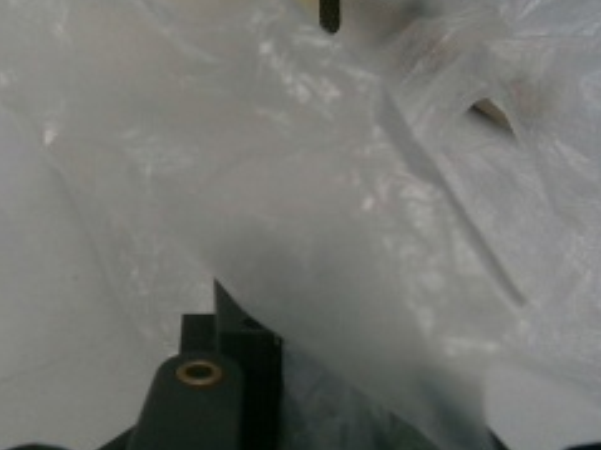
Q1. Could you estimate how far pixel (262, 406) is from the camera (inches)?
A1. I'd say 3.1 inches.

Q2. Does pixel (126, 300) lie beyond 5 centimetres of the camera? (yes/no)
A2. Yes.

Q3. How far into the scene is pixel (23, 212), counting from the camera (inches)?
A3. It's roughly 5.2 inches from the lens.

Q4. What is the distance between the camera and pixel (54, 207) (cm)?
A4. That's 13.2 centimetres.

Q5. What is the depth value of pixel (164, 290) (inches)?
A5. Roughly 4.2 inches from the viewpoint.

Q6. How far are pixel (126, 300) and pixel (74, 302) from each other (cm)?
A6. Best guess: 2.2 centimetres.

